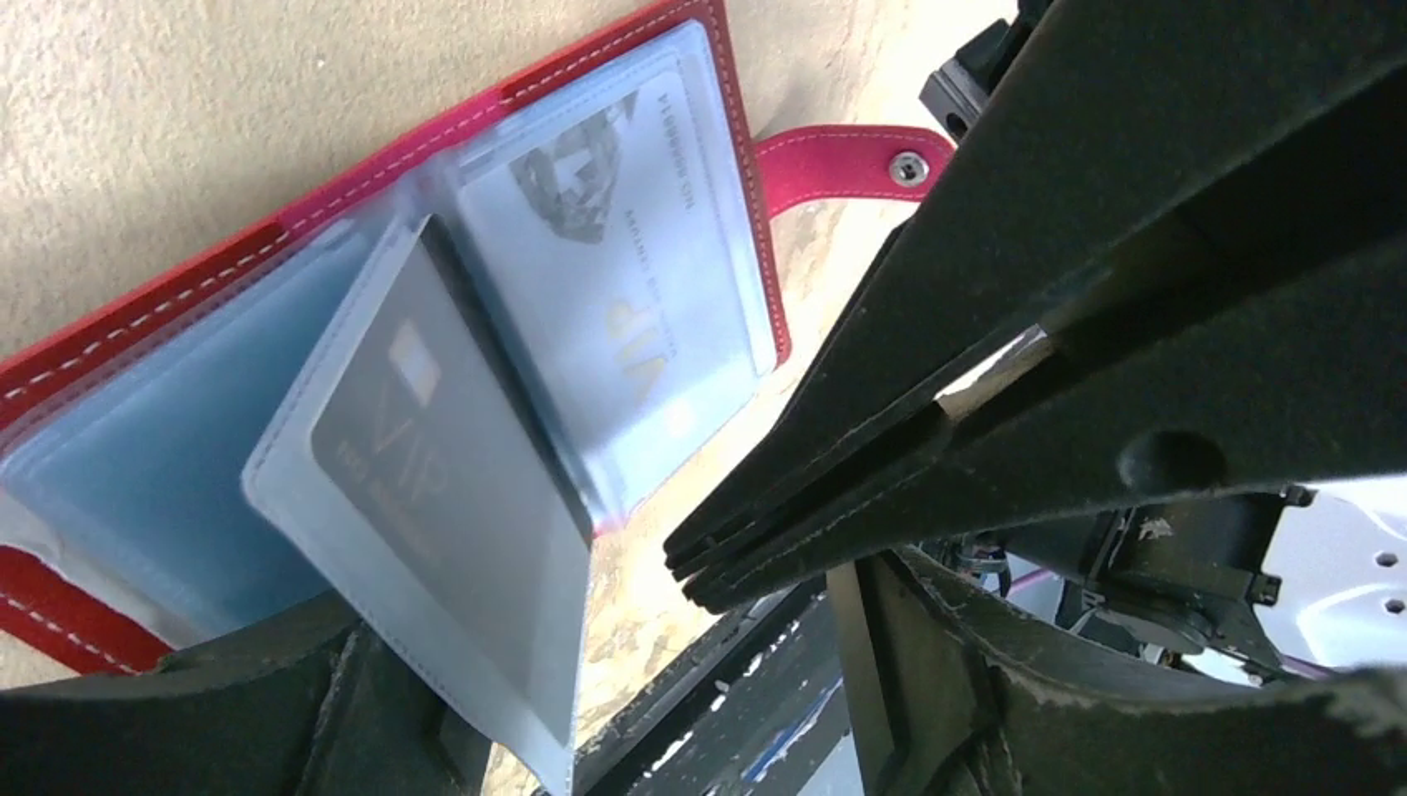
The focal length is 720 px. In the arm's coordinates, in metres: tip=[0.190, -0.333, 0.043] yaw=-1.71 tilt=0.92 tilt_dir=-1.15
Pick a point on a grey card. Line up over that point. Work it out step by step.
Grey card: pixel (402, 473)
Spot straight below the gripper: (598, 479)
Gap right in the picture ≈ -0.055 m
Gap up in the picture ≈ 0.035 m
Picture right, in the arm's axes = (cos(yaw), sin(yaw)) = (cos(-1.71), sin(-1.71)) = (-0.139, -0.990)
Picture up, in the arm's axes = (-sin(yaw), cos(yaw)) = (0.990, -0.139)
Move = gap right × picture right + gap up × picture up = -0.055 × (-0.139, -0.990) + 0.035 × (0.990, -0.139) = (0.042, 0.050) m
Target = tip + move = (0.190, -0.333) + (0.042, 0.050) = (0.232, -0.283) m
Distance to move = √(0.042² + 0.050²) = 0.065 m
Lined up before the move (within 0.02 m)? 0.065 ≥ 0.02, so no
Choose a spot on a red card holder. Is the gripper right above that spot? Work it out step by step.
Red card holder: pixel (823, 161)
Spot straight below the gripper: (598, 479)
Gap right in the picture ≈ 0.075 m
Gap up in the picture ≈ 0.066 m
Picture right, in the arm's axes = (cos(yaw), sin(yaw)) = (cos(-1.71), sin(-1.71)) = (-0.139, -0.990)
Picture up, in the arm's axes = (-sin(yaw), cos(yaw)) = (0.990, -0.139)
Move = gap right × picture right + gap up × picture up = 0.075 × (-0.139, -0.990) + 0.066 × (0.990, -0.139) = (0.055, -0.083) m
Target = tip + move = (0.190, -0.333) + (0.055, -0.083) = (0.245, -0.416) m
Distance to move = √(0.055² + (-0.083)²) = 0.100 m
Lined up (within 0.02 m)? 0.100 ≥ 0.02, so no
